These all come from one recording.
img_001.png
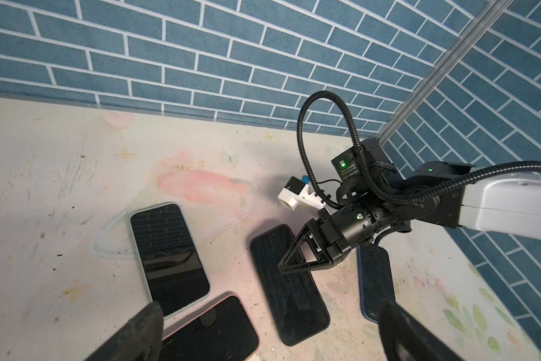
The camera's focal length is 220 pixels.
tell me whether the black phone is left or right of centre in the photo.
right
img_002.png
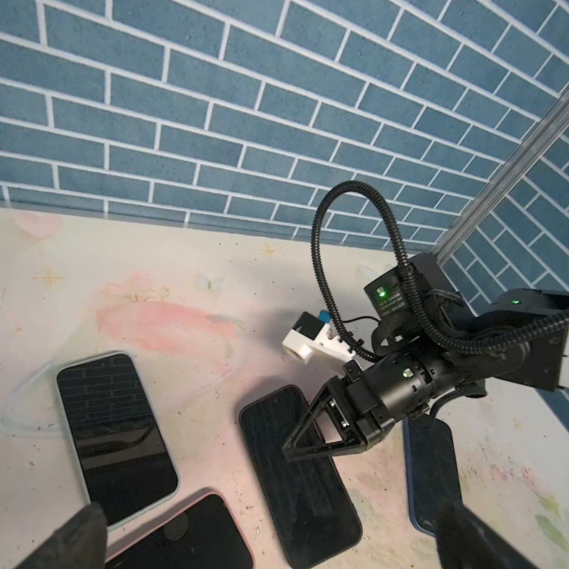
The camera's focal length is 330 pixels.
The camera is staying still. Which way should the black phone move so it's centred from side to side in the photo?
left
